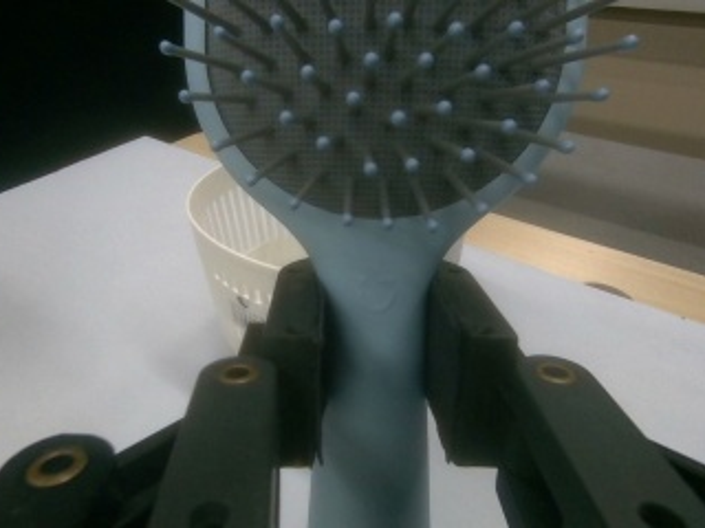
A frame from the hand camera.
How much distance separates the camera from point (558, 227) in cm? 176.1 centimetres
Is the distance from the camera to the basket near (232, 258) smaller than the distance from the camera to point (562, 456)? no
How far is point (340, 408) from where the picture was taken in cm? 9.2 centimetres
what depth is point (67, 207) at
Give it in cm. 46.6 centimetres
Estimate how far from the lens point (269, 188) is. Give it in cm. 8.5 centimetres
